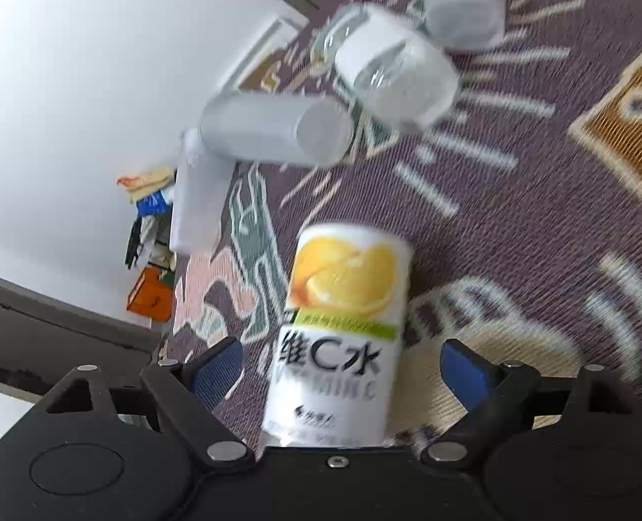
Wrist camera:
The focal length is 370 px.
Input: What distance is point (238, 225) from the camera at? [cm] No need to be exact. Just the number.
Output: 38
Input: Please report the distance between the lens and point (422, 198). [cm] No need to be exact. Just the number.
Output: 21
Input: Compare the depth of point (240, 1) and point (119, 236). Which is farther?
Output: point (119, 236)
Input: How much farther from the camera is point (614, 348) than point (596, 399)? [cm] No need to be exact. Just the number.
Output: 4
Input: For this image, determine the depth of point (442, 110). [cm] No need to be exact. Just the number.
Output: 21
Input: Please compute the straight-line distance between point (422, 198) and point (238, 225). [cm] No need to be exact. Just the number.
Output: 22
